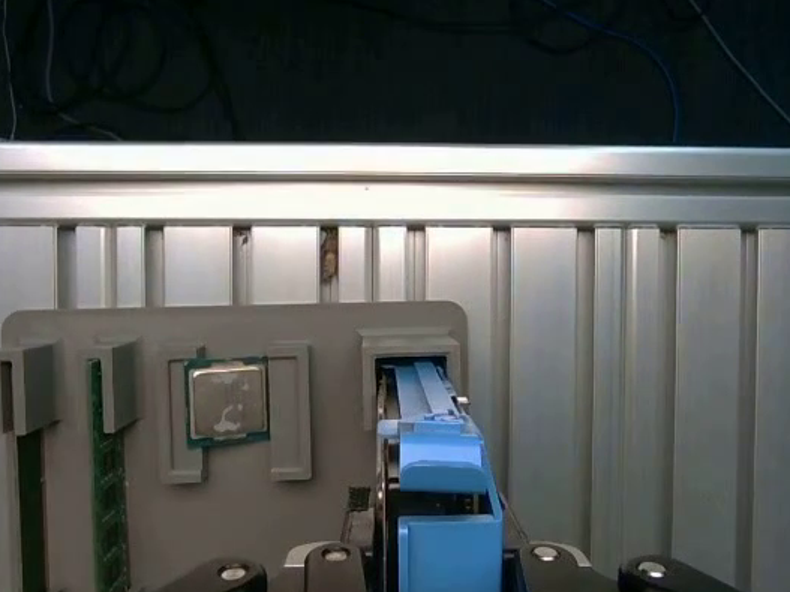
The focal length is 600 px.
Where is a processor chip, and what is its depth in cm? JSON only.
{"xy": [225, 388], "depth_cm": 25.6}
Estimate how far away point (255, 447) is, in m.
0.265
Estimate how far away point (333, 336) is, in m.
0.266
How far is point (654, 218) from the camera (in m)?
0.280
